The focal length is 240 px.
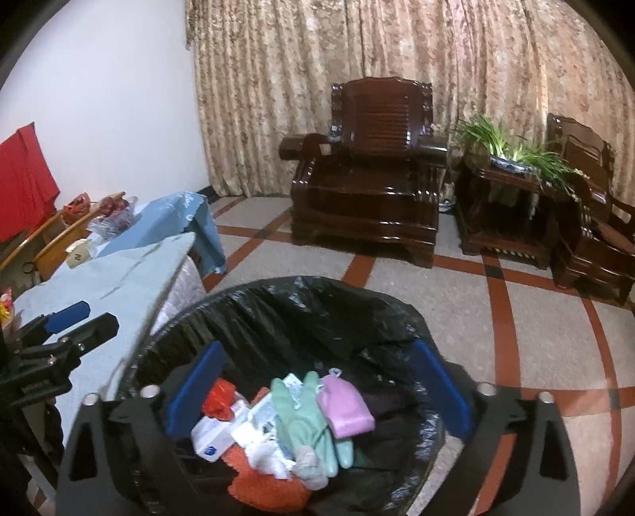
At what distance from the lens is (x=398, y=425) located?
165 mm

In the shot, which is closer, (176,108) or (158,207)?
(158,207)

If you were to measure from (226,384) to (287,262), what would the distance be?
1.05m

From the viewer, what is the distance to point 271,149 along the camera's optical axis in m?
2.03

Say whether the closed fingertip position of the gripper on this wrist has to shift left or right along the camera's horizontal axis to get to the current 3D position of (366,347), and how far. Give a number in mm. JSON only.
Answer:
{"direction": "right", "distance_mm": 49}

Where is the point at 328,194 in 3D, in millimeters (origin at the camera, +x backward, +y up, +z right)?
(-1179, 381, 55)

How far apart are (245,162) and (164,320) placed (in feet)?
7.27

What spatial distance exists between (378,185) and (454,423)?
1.22m

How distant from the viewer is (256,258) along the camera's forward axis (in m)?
1.37

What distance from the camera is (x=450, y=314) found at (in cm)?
88.2

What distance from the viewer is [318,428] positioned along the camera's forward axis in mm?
221

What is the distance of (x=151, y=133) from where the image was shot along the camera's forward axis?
1579 millimetres

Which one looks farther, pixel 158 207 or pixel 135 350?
pixel 158 207

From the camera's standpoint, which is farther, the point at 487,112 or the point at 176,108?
the point at 176,108

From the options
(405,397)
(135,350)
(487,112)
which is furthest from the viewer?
(487,112)

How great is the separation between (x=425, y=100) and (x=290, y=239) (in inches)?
50.04

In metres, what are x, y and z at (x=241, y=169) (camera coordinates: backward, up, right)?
(-2.223, 1.014, -0.762)

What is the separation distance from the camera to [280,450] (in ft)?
0.74

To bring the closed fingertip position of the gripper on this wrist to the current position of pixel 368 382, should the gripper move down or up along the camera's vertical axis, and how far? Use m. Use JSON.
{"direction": "down", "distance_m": 0.080}

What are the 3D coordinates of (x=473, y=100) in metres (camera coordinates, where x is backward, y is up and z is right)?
(-1.069, 1.131, 1.031)

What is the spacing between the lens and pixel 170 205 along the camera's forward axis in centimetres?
86.2

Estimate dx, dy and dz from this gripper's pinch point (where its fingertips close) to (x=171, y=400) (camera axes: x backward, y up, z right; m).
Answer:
(0.063, -0.010, -0.053)

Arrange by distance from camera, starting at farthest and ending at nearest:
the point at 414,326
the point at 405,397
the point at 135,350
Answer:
the point at 135,350 → the point at 414,326 → the point at 405,397

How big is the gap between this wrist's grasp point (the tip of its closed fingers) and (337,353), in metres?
0.19

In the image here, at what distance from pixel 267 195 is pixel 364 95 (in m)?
1.35

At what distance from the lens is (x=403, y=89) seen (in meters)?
1.21

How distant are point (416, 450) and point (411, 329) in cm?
11.1
